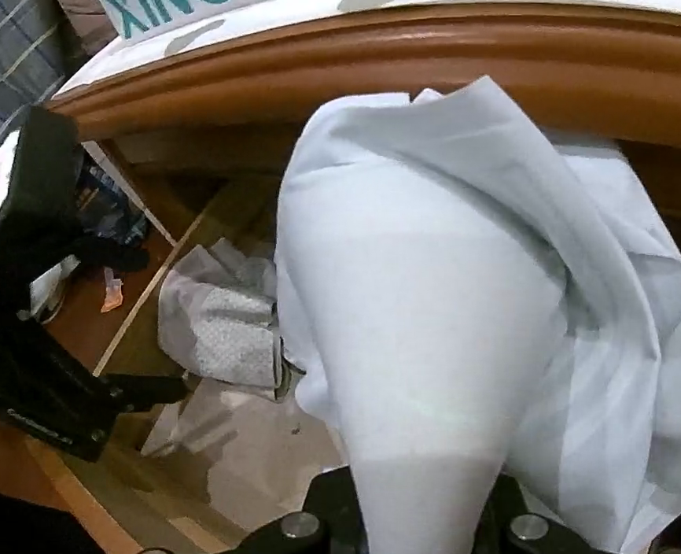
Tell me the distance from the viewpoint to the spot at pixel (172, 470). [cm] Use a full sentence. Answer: In this image, the depth of the spot at pixel (172, 470) is roughly 33.5 centimetres.
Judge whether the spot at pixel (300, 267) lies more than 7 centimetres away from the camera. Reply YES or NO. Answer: YES.
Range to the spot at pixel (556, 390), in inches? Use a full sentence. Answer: Along the camera's viewing axis, the spot at pixel (556, 390) is 3.8 inches out.
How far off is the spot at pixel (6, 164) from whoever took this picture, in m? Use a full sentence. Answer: The distance from the camera to the spot at pixel (6, 164) is 0.149 metres.
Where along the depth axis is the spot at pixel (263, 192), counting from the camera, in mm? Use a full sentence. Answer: The distance between the lens and the spot at pixel (263, 192) is 432 millimetres.
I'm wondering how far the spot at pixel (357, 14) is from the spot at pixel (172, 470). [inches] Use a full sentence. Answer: Taking depth into account, the spot at pixel (172, 470) and the spot at pixel (357, 14) are 13.0 inches apart.
